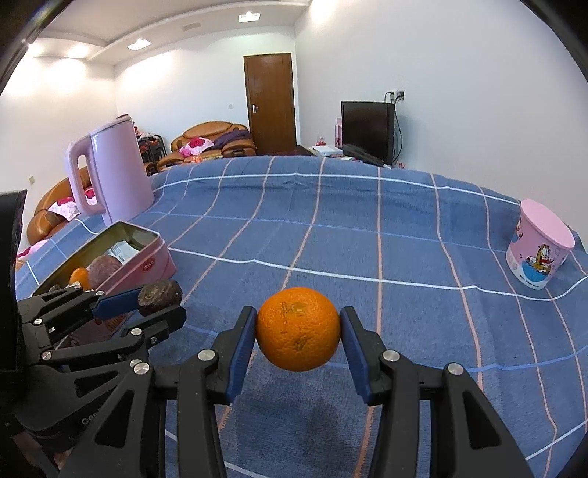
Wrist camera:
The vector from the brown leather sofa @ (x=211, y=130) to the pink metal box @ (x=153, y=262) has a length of 382 cm.
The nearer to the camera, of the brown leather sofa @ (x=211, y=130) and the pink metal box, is the pink metal box.
